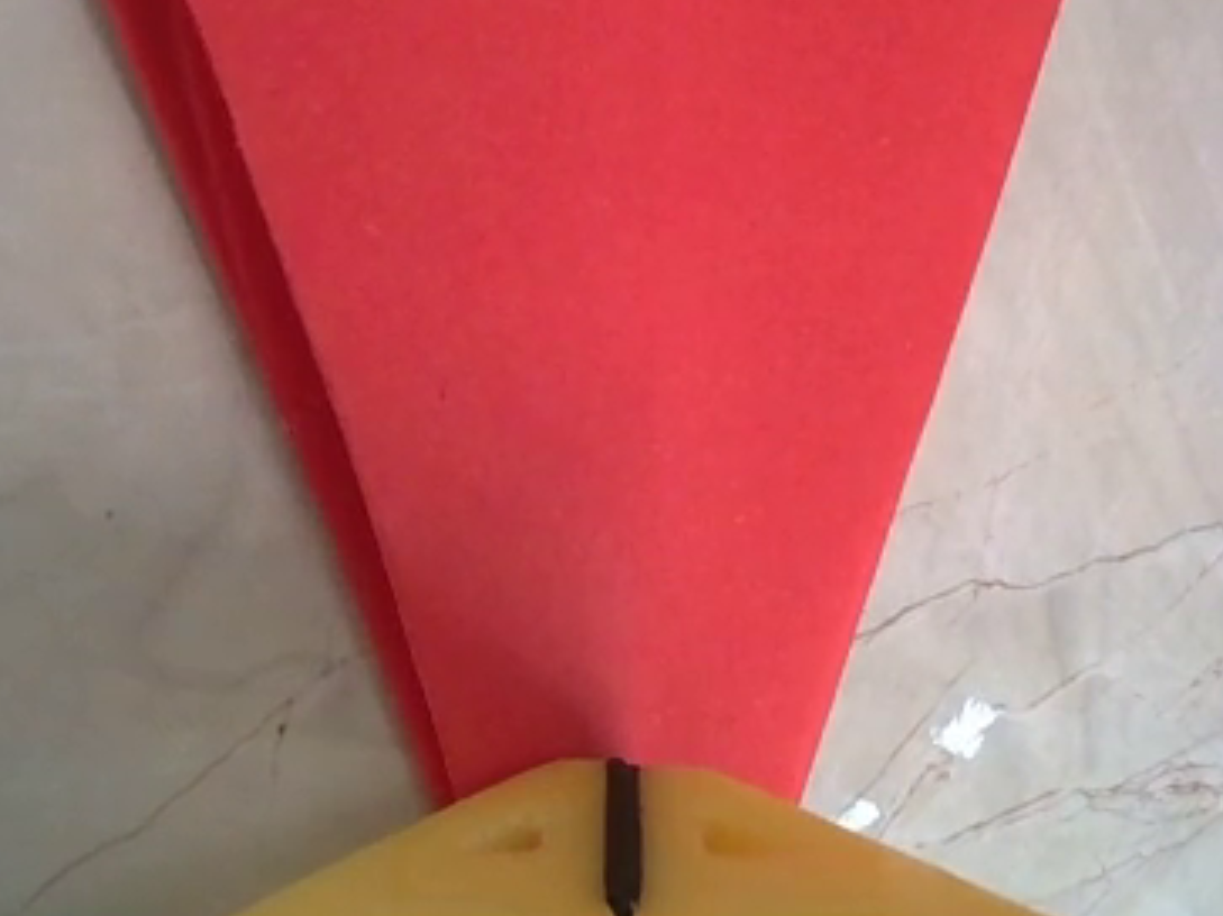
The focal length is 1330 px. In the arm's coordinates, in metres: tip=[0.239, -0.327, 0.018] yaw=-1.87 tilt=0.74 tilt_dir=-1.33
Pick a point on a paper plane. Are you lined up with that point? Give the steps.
Paper plane: pixel (635, 139)
Going straight down, the gripper lands at: (590, 824)
Error right in the image ≈ 0.000 m
Error up in the image ≈ 0.049 m
Image right, in the arm's axes = (cos(yaw), sin(yaw)) = (cos(-1.87), sin(-1.87)) = (-0.295, -0.956)
Image up, in the arm's axes = (-sin(yaw), cos(yaw)) = (0.956, -0.295)
Move = error right · image right + error up · image up = 0.000 · (-0.295, -0.956) + 0.049 · (0.956, -0.295) = (0.047, -0.014) m
Target = tip + move = (0.239, -0.327) + (0.047, -0.014) = (0.286, -0.341) m
Length of the move = √(0.047² + (-0.014)²) = 0.049 m
Lined up (within 0.02 m)? 0.049 ≥ 0.02, so no
